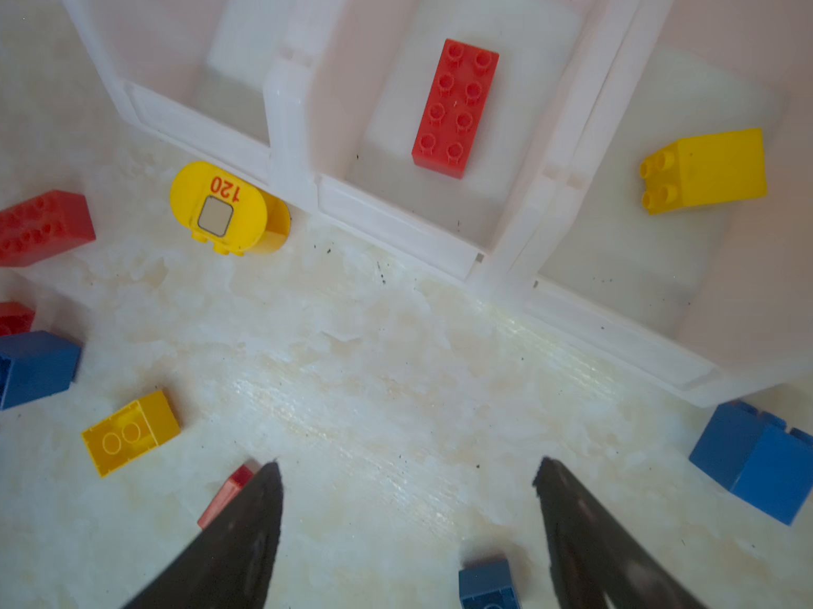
After spinning the image a half circle, would the blue cube brick located at (767, 463) lie left or right of centre?
Answer: Left.
Measuring the tall blue brick located at (484, 584)'s sideways offset from the gripper along the camera's right-to-left axis, is it positive or negative?
Answer: Negative.
Would a block dropped immediately to the image-right of the blue cube brick located at (767, 463) crowd the space between the blue cube brick located at (767, 463) and the tall blue brick located at (484, 584)?
Answer: No.
